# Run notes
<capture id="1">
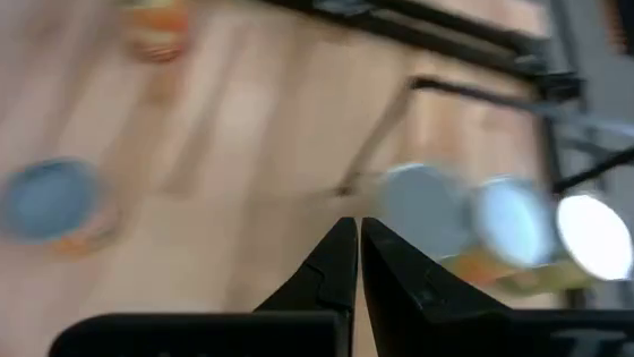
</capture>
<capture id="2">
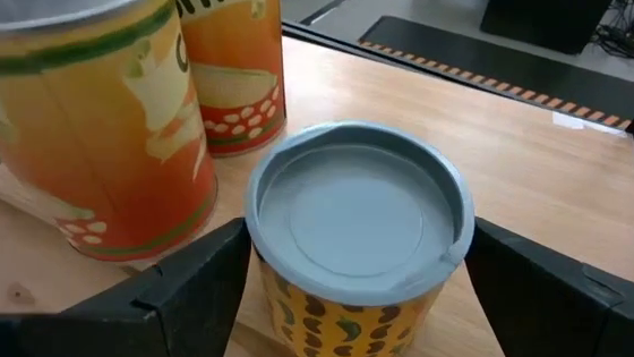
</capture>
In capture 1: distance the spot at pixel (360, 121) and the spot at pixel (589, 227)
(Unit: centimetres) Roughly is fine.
Around 24 cm.
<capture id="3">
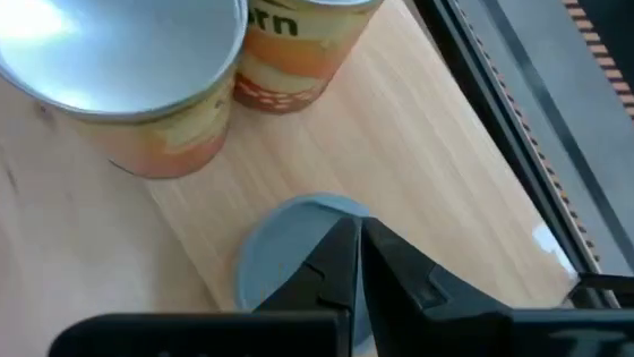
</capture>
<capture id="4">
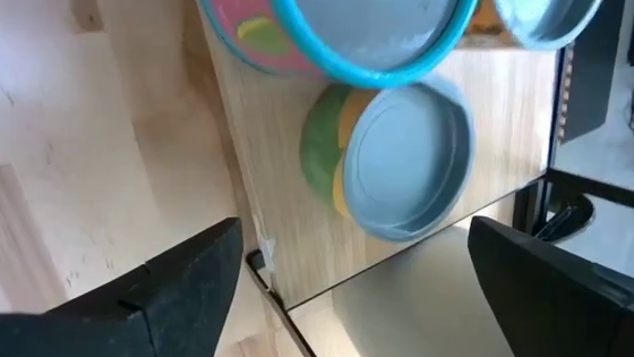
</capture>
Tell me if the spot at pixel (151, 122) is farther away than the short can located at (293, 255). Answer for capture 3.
No.
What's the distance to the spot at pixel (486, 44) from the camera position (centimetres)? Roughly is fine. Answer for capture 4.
Around 12 cm.
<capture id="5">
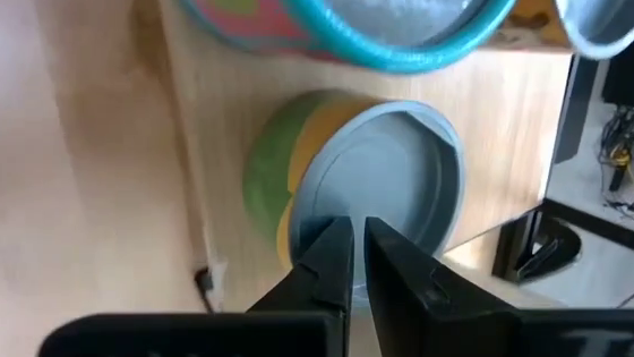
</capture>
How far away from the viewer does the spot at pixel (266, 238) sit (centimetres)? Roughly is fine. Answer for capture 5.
Around 13 cm.
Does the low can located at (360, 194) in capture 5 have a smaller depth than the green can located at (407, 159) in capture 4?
Yes.
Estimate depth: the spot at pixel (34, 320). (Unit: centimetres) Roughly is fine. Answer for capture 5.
Around 14 cm.
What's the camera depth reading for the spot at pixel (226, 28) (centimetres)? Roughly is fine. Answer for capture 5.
Around 9 cm.
